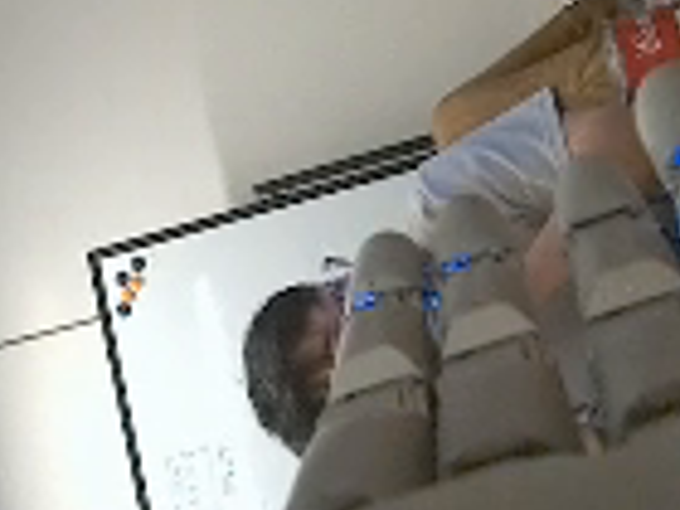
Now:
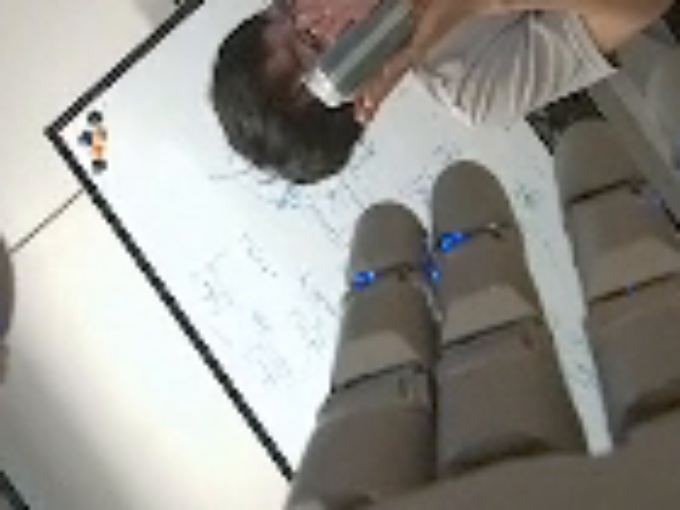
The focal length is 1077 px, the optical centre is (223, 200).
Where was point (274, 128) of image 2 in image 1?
[286, 399]
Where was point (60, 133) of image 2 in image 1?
[101, 262]
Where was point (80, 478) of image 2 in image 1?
out of view
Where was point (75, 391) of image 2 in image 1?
[14, 507]
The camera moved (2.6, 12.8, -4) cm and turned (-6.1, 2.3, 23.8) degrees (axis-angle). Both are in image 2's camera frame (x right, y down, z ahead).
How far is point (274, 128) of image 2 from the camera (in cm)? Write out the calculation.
Same point in image 1: (286, 399)
Lens distortion: small, but non-square pixels can throw off triangulation
Depth by eye: about 124.4 cm
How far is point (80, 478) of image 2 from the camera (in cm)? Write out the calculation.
Same point in image 1: out of view, so can't triangulate
Depth by eye: about 250.0 cm
